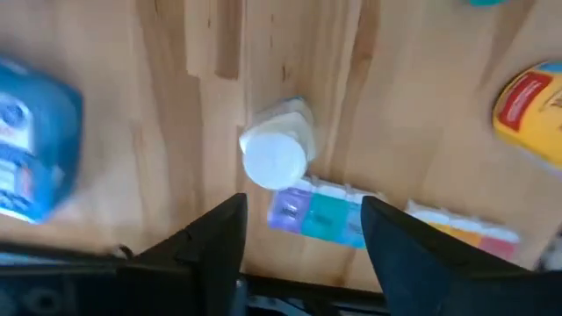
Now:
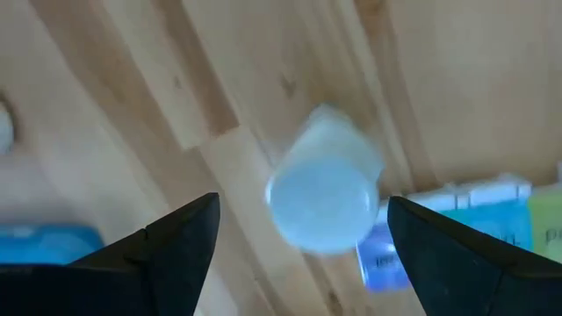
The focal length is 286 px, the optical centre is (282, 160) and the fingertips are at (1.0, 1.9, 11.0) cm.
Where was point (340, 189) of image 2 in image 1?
[288, 158]
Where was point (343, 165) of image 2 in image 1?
[297, 147]
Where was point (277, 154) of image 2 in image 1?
[253, 113]
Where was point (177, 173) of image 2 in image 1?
[174, 88]
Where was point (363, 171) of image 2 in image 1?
[304, 152]
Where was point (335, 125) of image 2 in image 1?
[303, 120]
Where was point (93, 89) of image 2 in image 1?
out of view
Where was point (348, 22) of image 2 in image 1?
[343, 57]
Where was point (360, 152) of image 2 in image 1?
[309, 143]
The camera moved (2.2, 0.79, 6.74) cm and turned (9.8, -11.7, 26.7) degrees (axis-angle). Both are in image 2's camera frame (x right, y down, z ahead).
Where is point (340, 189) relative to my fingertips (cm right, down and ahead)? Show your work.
Same point in image 1: (288, 158)
Lens distortion: small, but the shift is too small to rely on once the turn is undone
Depth ≈ 10.0 cm
Right of the camera = (x − centre x) × depth / focal length = (340 − 282) × 10.0 / 286 = 2.0 cm
Down from the camera = (y − centre y) × depth / focal length = (189 − 160) × 10.0 / 286 = 1.0 cm
From the fingertips = (right, down, depth) − fingertips = (2.0, 1.0, 10.0) − (1.0, 1.9, 11.0) = (1.0, -0.9, -1.0) cm
Between the fingers? maybe
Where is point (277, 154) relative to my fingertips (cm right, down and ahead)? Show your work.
Same point in image 1: (253, 113)
Lens distortion: small
Without the rotation = (253, 113) rotated by (-9.8, 11.7, -26.7) degrees = (303, 165)
Shift in x = 303 − 277 = 26 px
Pixels from centre = 303 − 282 = 21 px
Depth = (focal length × move right − pixels from centre × move ahead) / shift = (286 × 2.2 − 21 × 6.74) / 26 = (629.2 − 141.54) / 26 = 487.66 / 26 = 18.8 cm
Right of the camera = (x − centre x) × depth / focal length = (277 − 282) × 18.8 / 286 = -0.3 cm
Down from the camera = (y − centre y) × depth / focal length = (154 − 160) × 18.8 / 286 = -0.4 cm
From the fingertips = (right, down, depth) − fingertips = (-0.3, -0.4, 18.8) − (1.0, 1.9, 11.0) = (-1.3, -2.3, 7.8) cm
Between the fingers? no
